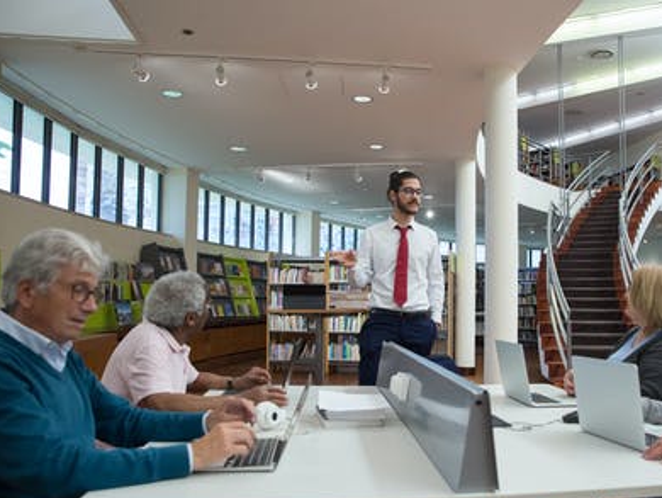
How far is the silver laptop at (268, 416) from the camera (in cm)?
132.0
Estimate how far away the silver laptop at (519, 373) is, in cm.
216.9
